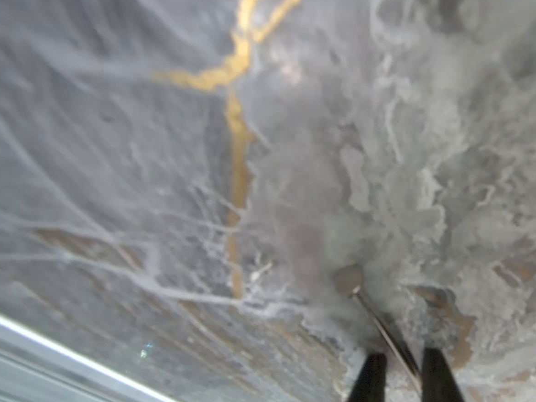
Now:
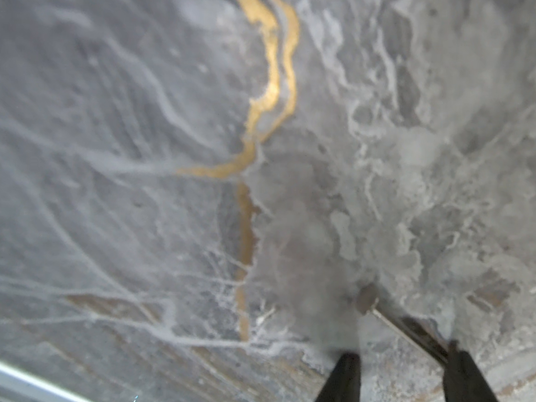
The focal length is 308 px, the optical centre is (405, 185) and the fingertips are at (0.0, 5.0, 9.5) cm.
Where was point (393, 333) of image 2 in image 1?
[405, 302]
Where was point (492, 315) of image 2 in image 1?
[519, 291]
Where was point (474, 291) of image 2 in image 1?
[503, 261]
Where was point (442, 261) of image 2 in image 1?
[470, 221]
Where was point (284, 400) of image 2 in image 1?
[280, 367]
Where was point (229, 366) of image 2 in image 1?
[220, 324]
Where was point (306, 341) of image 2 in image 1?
[306, 304]
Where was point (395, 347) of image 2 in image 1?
[405, 319]
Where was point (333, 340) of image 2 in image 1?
[337, 306]
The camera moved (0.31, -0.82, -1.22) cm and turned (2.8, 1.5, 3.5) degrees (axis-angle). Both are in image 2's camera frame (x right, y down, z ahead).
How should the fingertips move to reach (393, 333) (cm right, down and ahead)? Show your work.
Same point in image 1: (405, 302)
Lens distortion: small, but non-square pixels can throw off triangulation
Depth by eye ~ 9.0 cm
Right of the camera ~ -0.3 cm
Down from the camera ~ 4.0 cm
From the fingertips = (right, down, depth) - fingertips = (-0.3, 4.0, 9.0) - (0.0, 5.0, 9.5) = (-0.3, -1.0, -0.5) cm
Is that point where the fingertips would close? maybe
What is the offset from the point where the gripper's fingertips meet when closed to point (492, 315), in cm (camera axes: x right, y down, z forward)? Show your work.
Same point in image 1: (519, 291)
Lens distortion: small
With the camera's turn undone = (519, 291) rotated by (-2.8, -1.5, -3.5) degrees = (519, 300)
Shift in x = 519 - 492 = 27 px
Pixels from centre = 519 - 405 = 114 px
Depth = (focal length * move right - pixels from centre * move ahead) / shift = (308 * 0.31 - 114 * (-1.22)) / 27 = (95.48 - (-139.08)) / 27 = 234.56 / 27 = 8.7 cm
Right of the camera ~ 2.5 cm
Down from the camera ~ 3.4 cm
From the fingertips = (right, down, depth) - fingertips = (2.5, 3.4, 8.7) - (0.0, 5.0, 9.5) = (2.5, -1.6, -0.8) cm
Is that point where the fingertips would close? no
